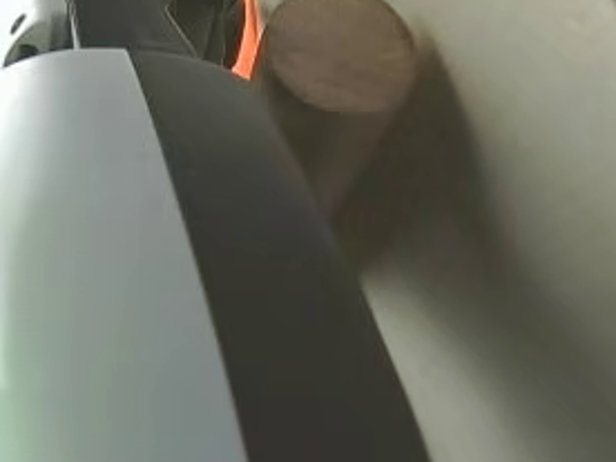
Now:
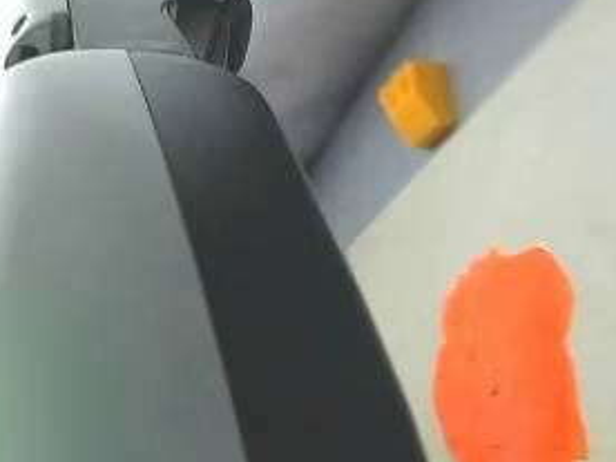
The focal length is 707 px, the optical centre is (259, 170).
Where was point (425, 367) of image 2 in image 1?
hidden
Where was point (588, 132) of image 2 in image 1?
out of view
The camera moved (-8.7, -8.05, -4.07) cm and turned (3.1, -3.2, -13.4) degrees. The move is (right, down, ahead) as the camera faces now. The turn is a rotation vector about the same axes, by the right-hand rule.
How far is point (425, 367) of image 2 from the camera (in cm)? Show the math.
Same point in image 1: hidden, so can't triangulate
Depth: about 33.4 cm
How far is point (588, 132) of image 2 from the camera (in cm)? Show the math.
Same point in image 1: out of view, so can't triangulate
Depth: about 23.3 cm
